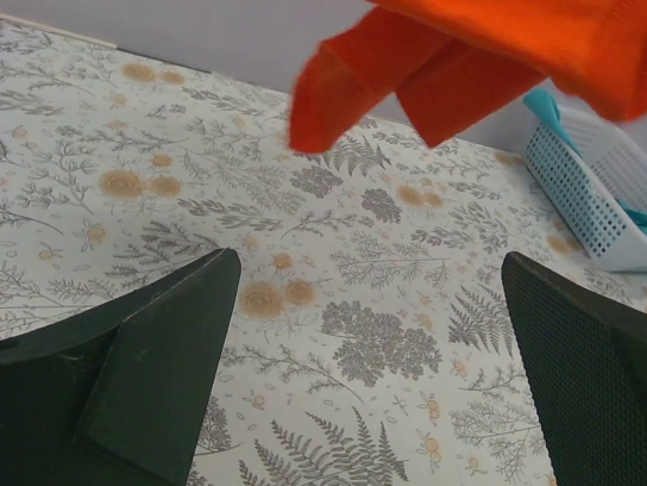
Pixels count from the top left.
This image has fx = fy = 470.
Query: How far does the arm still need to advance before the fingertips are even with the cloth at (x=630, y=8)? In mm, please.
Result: 90 mm or so.
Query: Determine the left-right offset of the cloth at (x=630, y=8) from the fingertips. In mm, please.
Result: From here, 100 mm to the right.
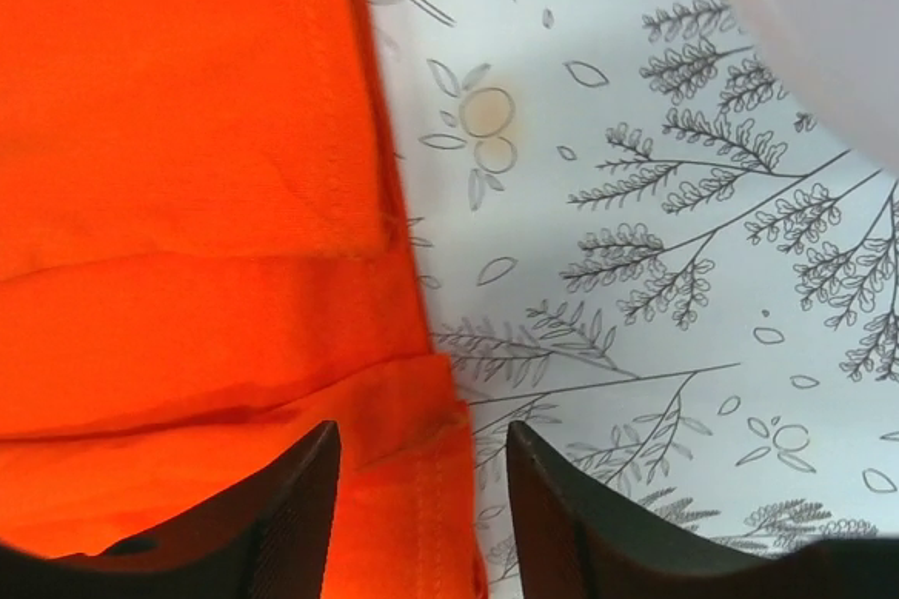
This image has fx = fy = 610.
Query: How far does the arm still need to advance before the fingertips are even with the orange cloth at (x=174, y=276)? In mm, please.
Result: 55 mm or so.
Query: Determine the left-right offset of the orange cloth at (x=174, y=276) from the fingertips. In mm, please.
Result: From here, 76 mm to the left.
